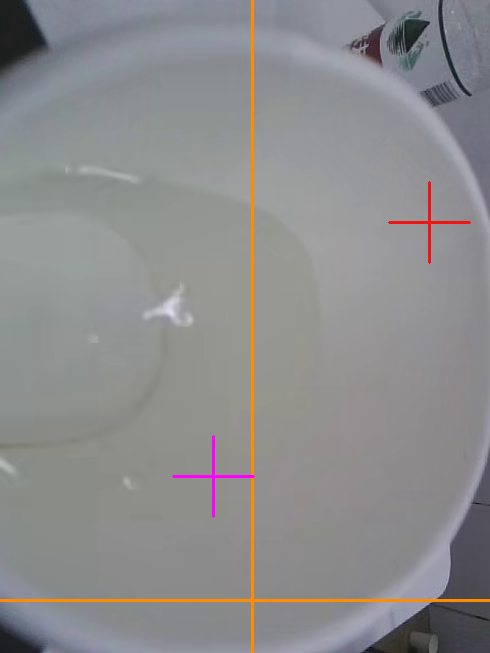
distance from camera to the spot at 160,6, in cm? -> 29.7 cm
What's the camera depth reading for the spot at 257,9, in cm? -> 36.4 cm
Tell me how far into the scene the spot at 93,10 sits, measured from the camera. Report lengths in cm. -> 26.2 cm
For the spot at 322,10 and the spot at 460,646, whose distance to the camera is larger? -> the spot at 460,646
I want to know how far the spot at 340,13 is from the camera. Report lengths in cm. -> 43.9 cm
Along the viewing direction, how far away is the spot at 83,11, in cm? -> 25.8 cm
